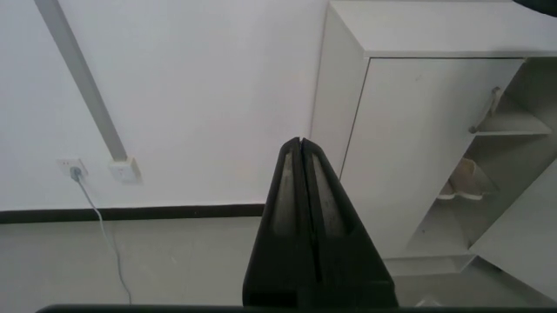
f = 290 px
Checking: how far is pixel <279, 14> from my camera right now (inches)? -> Estimated at 24 in.
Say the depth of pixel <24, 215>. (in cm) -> Maybe 101 cm.
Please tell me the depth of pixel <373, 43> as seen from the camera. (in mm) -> The depth is 401 mm.
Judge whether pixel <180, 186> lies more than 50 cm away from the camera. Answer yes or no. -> Yes.
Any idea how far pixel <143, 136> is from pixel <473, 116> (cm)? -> About 79 cm.
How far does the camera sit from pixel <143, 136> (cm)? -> Estimated at 80 cm.
